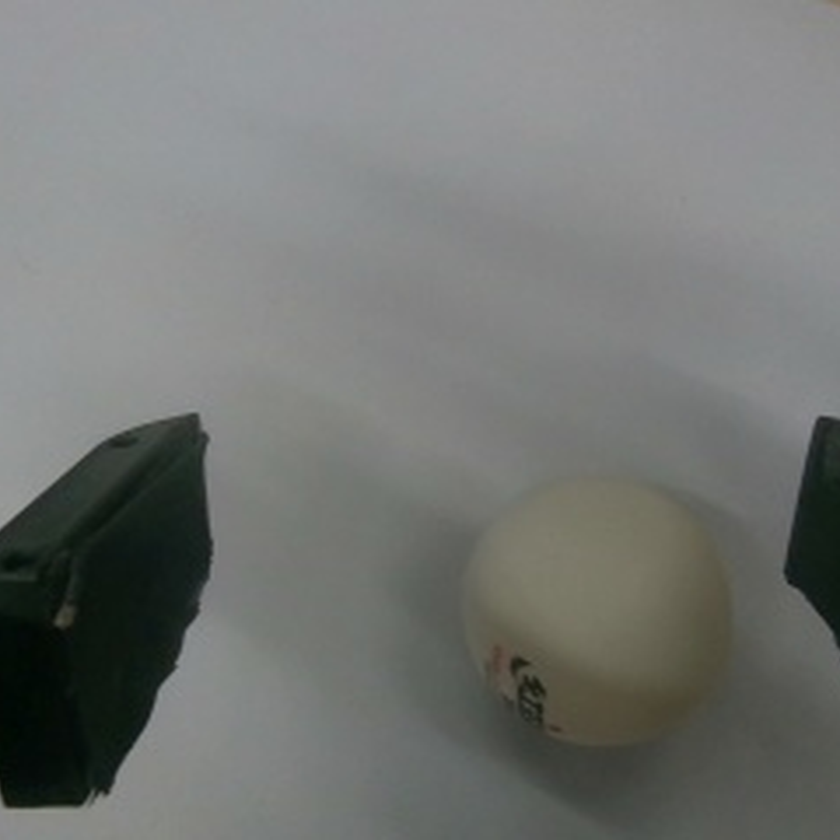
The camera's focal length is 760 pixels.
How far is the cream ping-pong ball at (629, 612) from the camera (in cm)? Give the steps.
Actual size ≈ 3.7 cm
Edges: (463, 612), (729, 612)
Apparent size = 729 - 463 = 266 px
Depth = focal length * actual size / apparent size = 760 * 3.7 / 266 = 10.6 cm
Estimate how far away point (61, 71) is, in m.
0.19
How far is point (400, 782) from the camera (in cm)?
13.0
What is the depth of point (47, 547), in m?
0.06
